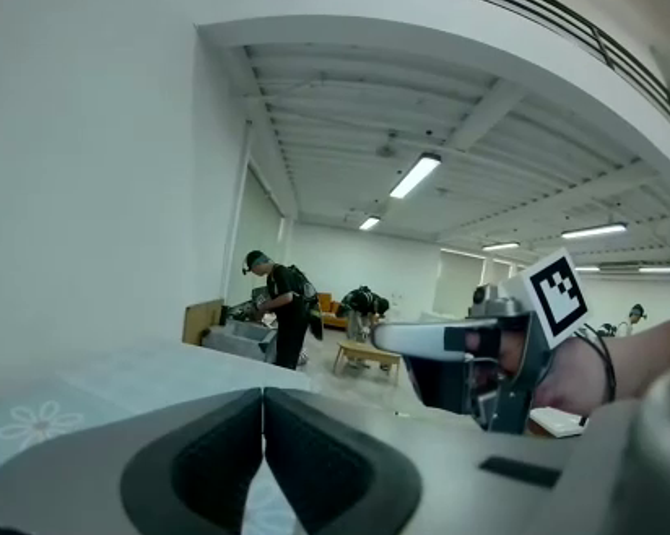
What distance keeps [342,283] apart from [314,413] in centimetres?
465.4

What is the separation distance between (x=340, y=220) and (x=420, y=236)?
161.3cm

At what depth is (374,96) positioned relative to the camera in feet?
6.168

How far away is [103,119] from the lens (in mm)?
531

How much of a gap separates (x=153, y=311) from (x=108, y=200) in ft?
2.109

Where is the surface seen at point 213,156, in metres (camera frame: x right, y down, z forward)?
(-0.806, -0.791, 1.474)

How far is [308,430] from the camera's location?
0.245 feet

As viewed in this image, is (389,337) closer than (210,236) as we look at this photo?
Yes

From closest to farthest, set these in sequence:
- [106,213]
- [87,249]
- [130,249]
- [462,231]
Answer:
[87,249] < [106,213] < [130,249] < [462,231]

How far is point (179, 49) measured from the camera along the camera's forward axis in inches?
32.68

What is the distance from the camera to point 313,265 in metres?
4.741

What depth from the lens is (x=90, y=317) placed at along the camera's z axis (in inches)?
23.88

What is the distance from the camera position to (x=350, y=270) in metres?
4.760

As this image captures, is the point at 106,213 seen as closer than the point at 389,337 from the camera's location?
No

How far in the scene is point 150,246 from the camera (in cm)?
94.7

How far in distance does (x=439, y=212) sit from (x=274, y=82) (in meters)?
3.456

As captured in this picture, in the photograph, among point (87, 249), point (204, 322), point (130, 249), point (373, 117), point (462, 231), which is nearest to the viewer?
point (87, 249)

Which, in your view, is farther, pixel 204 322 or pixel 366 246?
pixel 366 246

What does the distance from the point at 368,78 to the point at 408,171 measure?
109.8 centimetres

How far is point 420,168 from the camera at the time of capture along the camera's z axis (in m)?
2.414

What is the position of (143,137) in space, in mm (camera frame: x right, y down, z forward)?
(-786, -586, 768)

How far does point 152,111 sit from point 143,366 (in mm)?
1071

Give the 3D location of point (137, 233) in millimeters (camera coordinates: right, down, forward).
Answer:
(-855, -158, 841)
